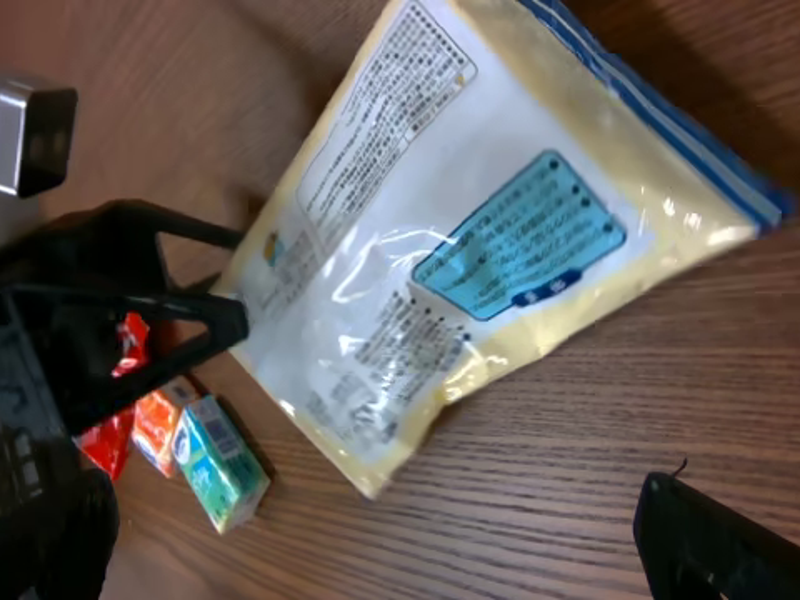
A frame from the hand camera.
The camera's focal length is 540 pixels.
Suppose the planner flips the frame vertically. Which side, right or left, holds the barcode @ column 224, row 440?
left

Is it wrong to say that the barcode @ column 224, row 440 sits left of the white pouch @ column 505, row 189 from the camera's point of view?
no

